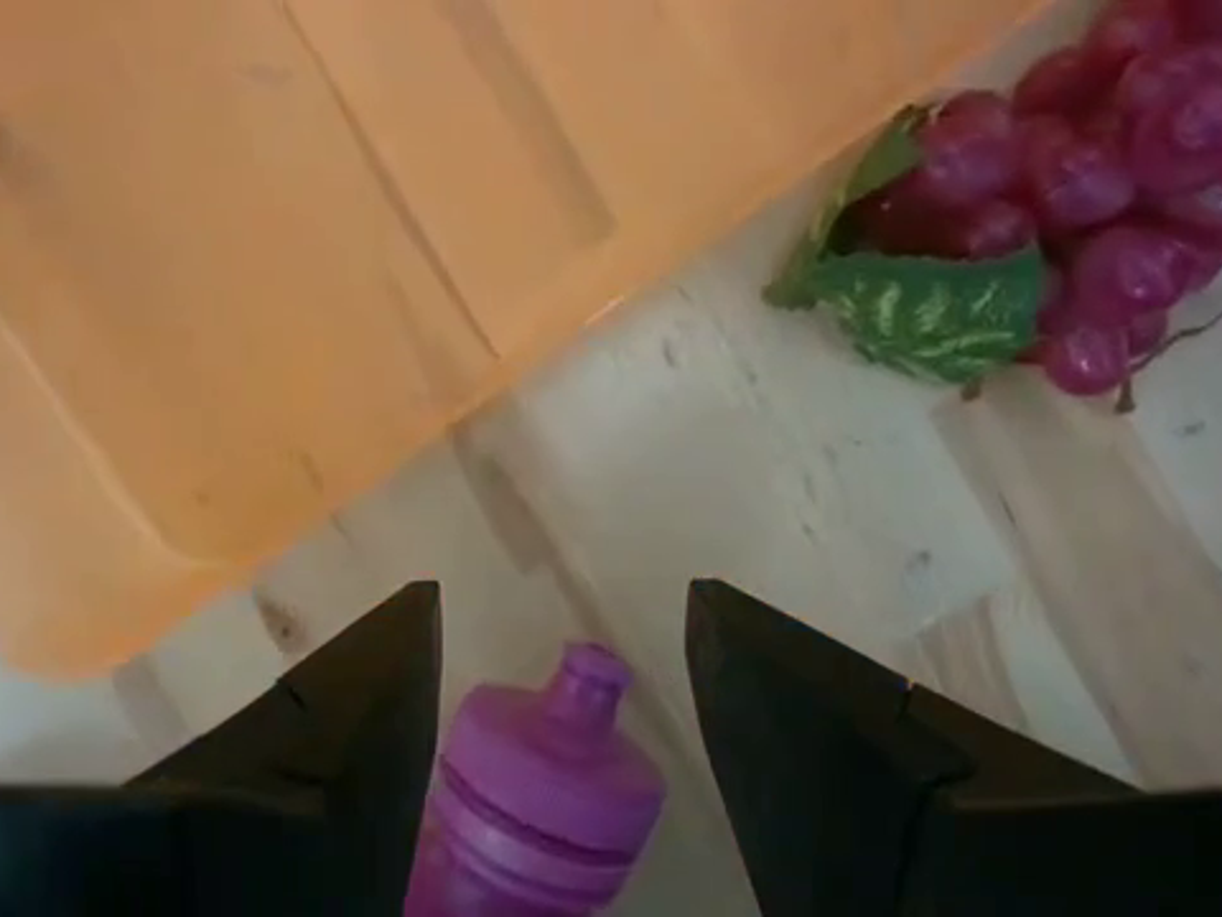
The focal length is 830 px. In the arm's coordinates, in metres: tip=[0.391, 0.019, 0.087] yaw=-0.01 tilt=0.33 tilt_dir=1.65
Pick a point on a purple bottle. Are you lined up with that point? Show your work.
Purple bottle: pixel (546, 785)
Where the gripper would land: (547, 532)
Offset right in the picture ≈ -0.002 m
Offset up in the picture ≈ -0.043 m
Picture right, in the arm's axes = (cos(yaw), sin(yaw)) = (cos(-0.01), sin(-0.01)) = (1.000, -0.010)
Picture up, in the arm's axes = (-sin(yaw), cos(yaw)) = (0.010, 1.000)
Move = offset right × picture right + offset up × picture up = -0.002 × (1.000, -0.010) + (-0.043) × (0.010, 1.000) = (-0.002, -0.043) m
Goal = tip + move = (0.391, 0.019) + (-0.002, -0.043) = (0.389, -0.024) m
Length of the move = √((-0.002)² + (-0.043)²) = 0.043 m
Lined up (within 0.02 m)? 0.043 ≥ 0.02, so no
